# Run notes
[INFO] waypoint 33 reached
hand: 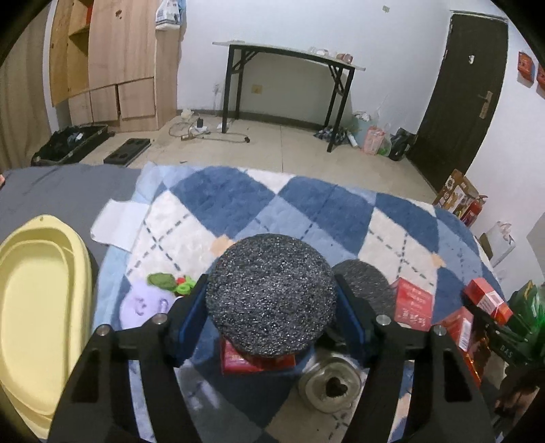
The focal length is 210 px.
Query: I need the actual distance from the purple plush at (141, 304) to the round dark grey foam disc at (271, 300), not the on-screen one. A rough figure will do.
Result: around 11 cm
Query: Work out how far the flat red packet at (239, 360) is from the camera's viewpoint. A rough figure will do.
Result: around 13 cm
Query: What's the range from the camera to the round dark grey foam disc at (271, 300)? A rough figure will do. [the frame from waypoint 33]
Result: around 9 cm
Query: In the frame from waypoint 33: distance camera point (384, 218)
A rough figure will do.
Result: around 27 cm
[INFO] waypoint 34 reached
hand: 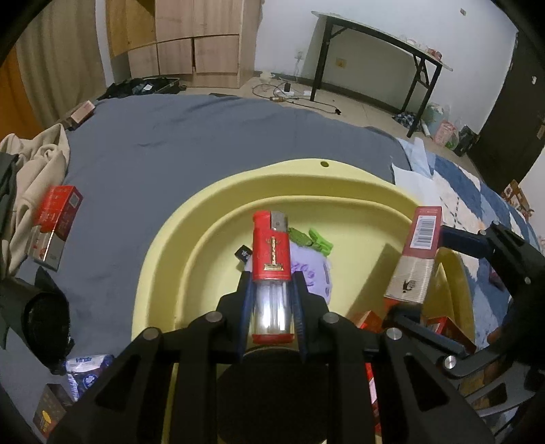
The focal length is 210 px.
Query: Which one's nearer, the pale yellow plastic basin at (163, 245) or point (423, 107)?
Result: the pale yellow plastic basin at (163, 245)
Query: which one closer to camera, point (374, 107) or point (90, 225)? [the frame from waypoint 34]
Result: point (90, 225)
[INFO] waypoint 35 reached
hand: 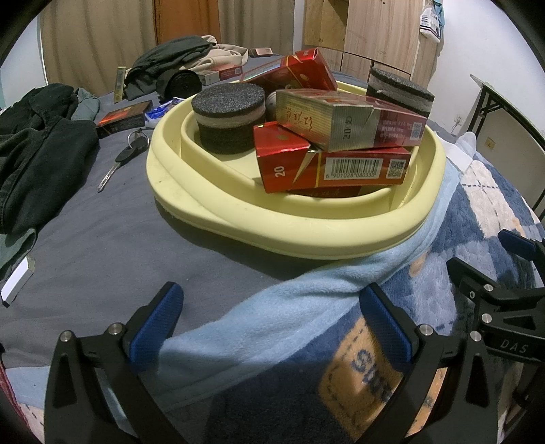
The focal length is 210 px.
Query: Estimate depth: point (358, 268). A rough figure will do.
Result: around 9 cm
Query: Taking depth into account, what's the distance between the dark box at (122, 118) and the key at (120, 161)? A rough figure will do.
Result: around 10 cm
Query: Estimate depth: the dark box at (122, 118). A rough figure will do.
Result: around 22 cm
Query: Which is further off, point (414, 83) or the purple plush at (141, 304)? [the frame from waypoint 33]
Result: point (414, 83)
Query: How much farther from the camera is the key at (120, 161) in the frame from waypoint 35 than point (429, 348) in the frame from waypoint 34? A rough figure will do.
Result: 12 cm
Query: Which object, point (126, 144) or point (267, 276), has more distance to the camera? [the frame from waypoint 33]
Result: point (126, 144)
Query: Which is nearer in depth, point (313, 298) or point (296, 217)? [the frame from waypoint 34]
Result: point (313, 298)
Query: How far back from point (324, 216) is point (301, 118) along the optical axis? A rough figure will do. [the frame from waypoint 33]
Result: around 148 cm
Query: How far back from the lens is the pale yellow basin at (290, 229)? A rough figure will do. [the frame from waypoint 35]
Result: around 9 cm
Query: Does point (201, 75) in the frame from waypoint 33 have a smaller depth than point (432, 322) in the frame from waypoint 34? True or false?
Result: false
